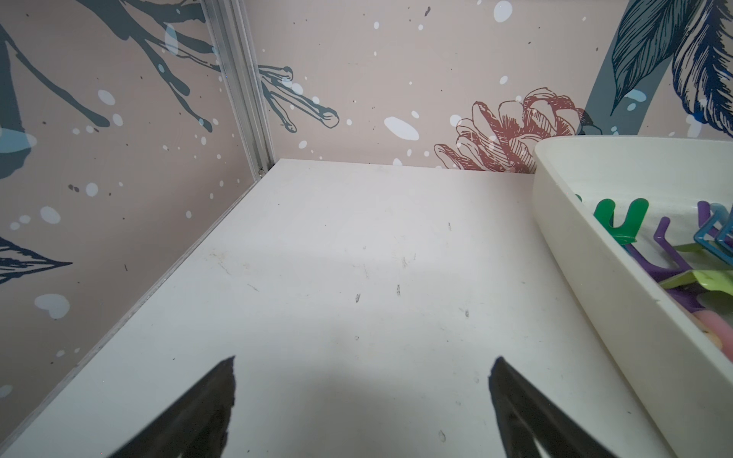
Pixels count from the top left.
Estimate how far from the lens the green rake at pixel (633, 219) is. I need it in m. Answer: 0.262
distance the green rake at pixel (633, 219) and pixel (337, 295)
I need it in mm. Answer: 309
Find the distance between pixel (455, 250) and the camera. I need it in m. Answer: 0.286
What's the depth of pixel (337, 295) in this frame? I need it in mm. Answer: 246
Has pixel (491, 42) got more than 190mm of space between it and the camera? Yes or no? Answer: yes
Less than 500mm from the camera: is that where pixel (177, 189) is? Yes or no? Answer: yes
